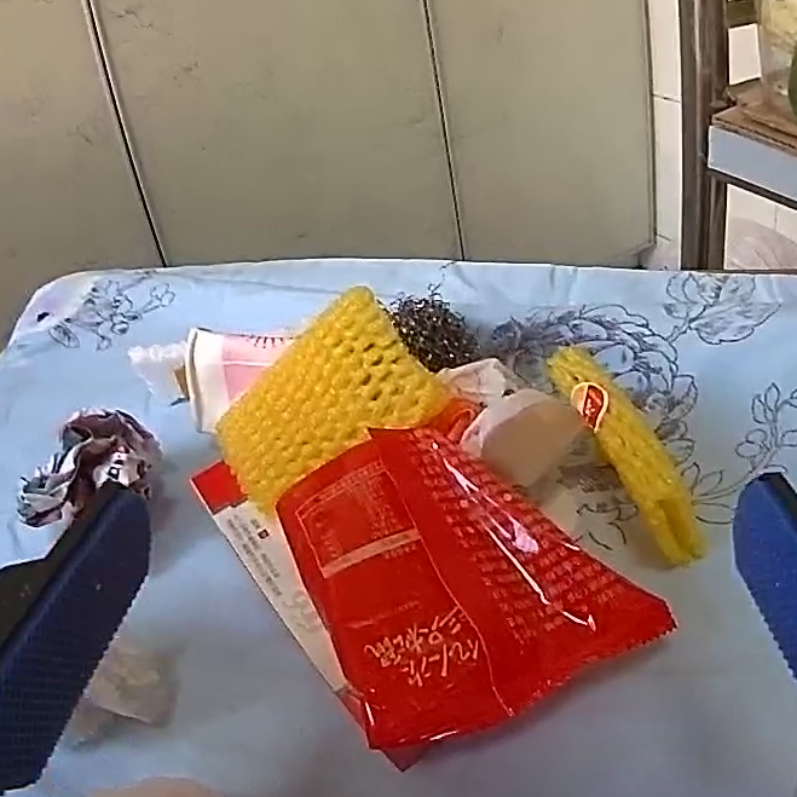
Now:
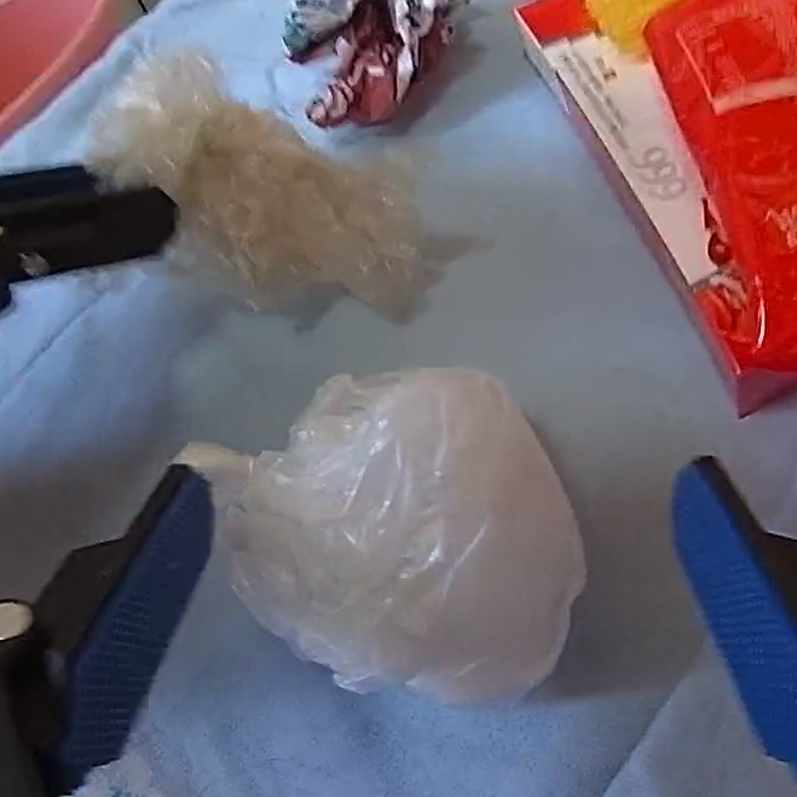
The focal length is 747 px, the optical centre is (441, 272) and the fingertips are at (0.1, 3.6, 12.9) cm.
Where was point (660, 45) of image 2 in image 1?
[287, 521]
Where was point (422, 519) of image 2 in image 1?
out of view
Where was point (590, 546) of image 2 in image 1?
out of view
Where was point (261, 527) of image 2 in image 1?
out of view
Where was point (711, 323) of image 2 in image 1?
[354, 717]
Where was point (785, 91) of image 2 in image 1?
[372, 552]
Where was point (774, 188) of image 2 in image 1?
[369, 626]
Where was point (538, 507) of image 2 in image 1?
out of view
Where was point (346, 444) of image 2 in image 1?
out of view
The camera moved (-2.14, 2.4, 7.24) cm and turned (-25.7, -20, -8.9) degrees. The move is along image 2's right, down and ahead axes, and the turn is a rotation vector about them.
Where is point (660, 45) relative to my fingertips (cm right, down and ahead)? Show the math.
Match in image 1: (287, 521)
Lens distortion: too large to triangulate
Depth by eye ≈ 16.3 cm
Right of the camera ≈ 5.1 cm
Down from the camera ≈ -5.3 cm
Offset = (right, down, depth) - fingertips = (5.1, -5.3, 16.3) - (0.1, 3.6, 12.9) = (5.0, -8.9, 3.4) cm
Between the fingers? no
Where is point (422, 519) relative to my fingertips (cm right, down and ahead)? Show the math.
Match in image 1: out of view, so can't triangulate
Depth by eye ≈ 10.5 cm
Right of the camera = (x - centre x) * depth / focal length = (422 - 441) * 10.5 / 747 = -0.3 cm
Down from the camera = (y - centre y) * depth / focal length = (519 - 272) * 10.5 / 747 = 3.5 cm
Offset = (right, down, depth) - fingertips = (-0.3, 3.5, 10.5) - (0.1, 3.6, 12.9) = (-0.4, -0.1, -2.4) cm
Between the fingers? yes
